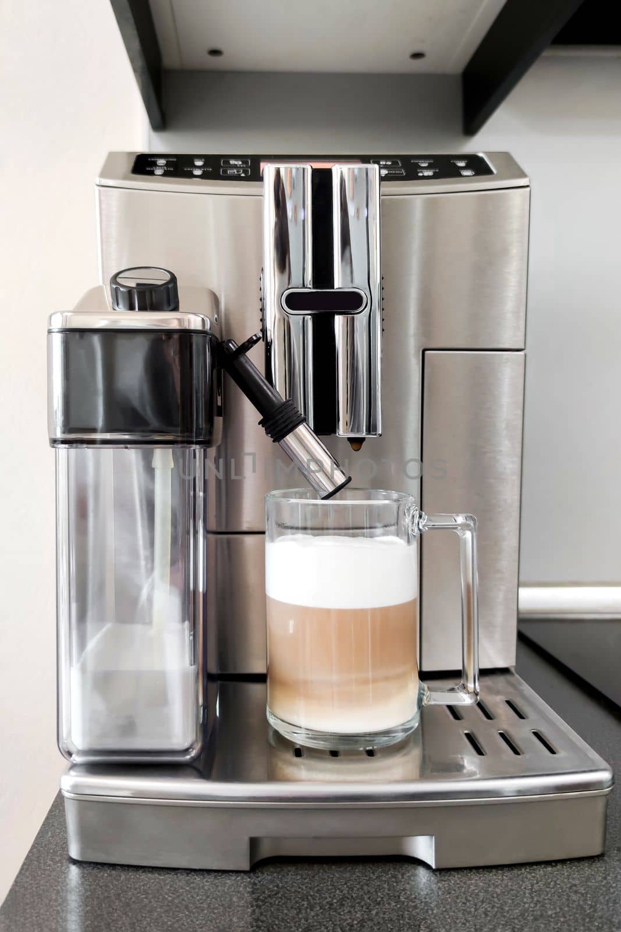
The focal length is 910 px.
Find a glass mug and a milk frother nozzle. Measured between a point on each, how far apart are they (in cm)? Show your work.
Glass mug: at (355, 617), depth ≈ 45.4 cm
Milk frother nozzle: at (283, 420), depth ≈ 45.1 cm
Gap across the image ≈ 10.4 cm
Depth gap = 45.4 - 45.1 = 0.3 cm
Straight-line distance = √(gap across the image² + depth gap²) = √(10.4² + 0.3²) = 10.4 cm
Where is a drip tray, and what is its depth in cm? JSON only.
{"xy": [355, 795], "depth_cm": 41.7}
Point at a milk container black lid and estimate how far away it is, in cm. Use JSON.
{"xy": [133, 368], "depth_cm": 41.9}
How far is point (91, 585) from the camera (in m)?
0.434
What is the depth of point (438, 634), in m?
0.581
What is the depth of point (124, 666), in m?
0.433
